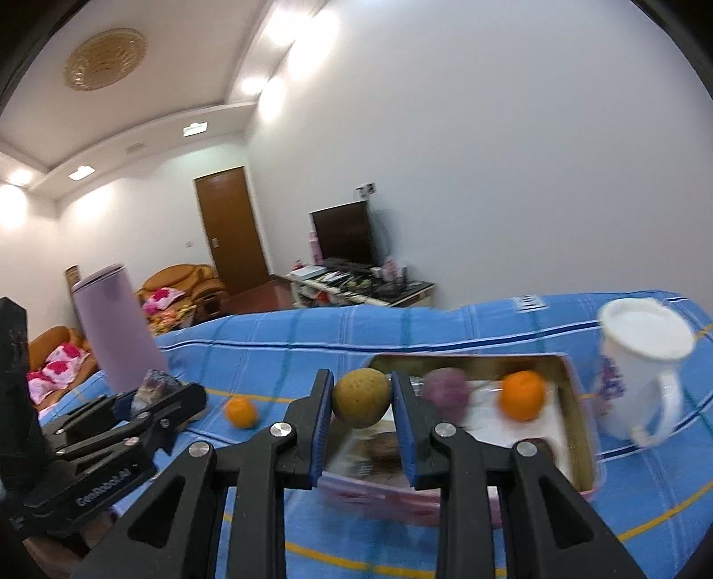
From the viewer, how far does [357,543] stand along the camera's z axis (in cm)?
13.7

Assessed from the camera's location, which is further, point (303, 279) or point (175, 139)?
point (175, 139)

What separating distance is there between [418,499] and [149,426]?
149 mm

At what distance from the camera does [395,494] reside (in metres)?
0.131

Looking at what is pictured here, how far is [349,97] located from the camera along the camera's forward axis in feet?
5.022

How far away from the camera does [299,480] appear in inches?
2.54

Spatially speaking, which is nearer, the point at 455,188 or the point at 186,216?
the point at 455,188

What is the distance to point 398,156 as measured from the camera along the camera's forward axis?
1446 millimetres

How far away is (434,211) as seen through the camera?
140.9 cm

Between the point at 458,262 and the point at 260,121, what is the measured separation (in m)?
3.391

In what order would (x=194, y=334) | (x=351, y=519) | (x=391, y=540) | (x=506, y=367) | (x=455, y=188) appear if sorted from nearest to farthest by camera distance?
(x=391, y=540) < (x=351, y=519) < (x=506, y=367) < (x=194, y=334) < (x=455, y=188)

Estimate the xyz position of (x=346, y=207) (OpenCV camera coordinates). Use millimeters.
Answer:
(-92, -695, 1824)

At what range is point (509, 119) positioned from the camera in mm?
831

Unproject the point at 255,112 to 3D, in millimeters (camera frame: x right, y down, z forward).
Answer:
(-1517, -2828, 3015)

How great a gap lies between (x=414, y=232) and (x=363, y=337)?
1.397 metres

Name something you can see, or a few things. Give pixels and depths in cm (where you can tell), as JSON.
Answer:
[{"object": "purple fruit", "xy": [446, 392], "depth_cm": 20.8}, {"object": "open tin box", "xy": [576, 402], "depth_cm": 16.0}, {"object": "white mug", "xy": [642, 356]}, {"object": "round yellow-brown fruit", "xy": [362, 392], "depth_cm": 10.8}]

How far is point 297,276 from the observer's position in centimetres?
238.7

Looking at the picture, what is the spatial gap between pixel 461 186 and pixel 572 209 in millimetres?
572
